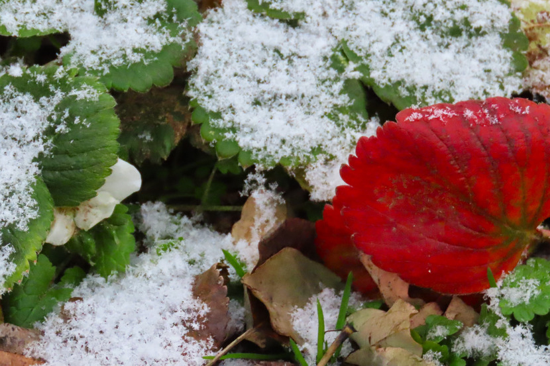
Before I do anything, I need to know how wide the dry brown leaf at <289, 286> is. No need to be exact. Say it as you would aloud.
Two centimetres
